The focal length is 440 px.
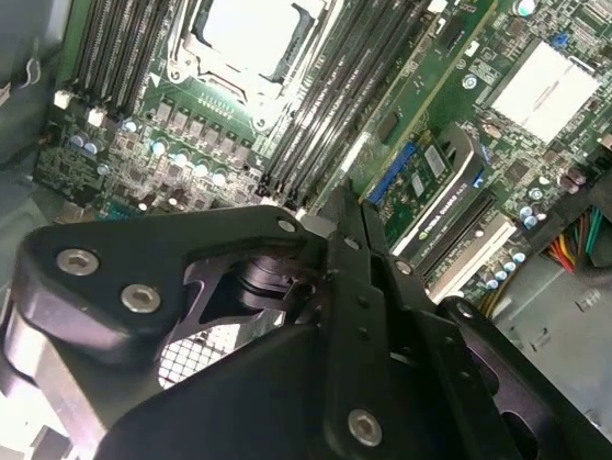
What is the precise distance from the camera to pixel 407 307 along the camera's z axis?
109mm

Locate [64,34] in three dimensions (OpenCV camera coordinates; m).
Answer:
(-0.138, -0.111, 0.252)

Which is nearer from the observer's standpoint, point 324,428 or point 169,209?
point 324,428

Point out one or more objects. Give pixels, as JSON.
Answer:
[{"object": "stick", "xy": [431, 80]}]

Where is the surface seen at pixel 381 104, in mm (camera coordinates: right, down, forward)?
(44, -74, 256)

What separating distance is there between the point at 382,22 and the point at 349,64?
2.7 cm

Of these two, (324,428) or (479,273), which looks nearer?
(324,428)

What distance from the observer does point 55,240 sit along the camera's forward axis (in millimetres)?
77

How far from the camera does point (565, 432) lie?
0.089 m

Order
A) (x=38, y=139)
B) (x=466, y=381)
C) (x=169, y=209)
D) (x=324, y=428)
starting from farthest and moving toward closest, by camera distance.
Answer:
1. (x=169, y=209)
2. (x=38, y=139)
3. (x=466, y=381)
4. (x=324, y=428)

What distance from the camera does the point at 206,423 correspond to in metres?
0.063

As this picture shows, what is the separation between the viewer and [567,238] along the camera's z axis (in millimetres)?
266

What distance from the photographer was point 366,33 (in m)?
0.236

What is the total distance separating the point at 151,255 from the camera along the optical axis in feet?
0.279

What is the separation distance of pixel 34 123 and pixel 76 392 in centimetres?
25.4

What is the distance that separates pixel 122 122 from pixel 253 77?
0.086m

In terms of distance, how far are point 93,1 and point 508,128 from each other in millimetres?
246

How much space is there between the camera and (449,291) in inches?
12.16
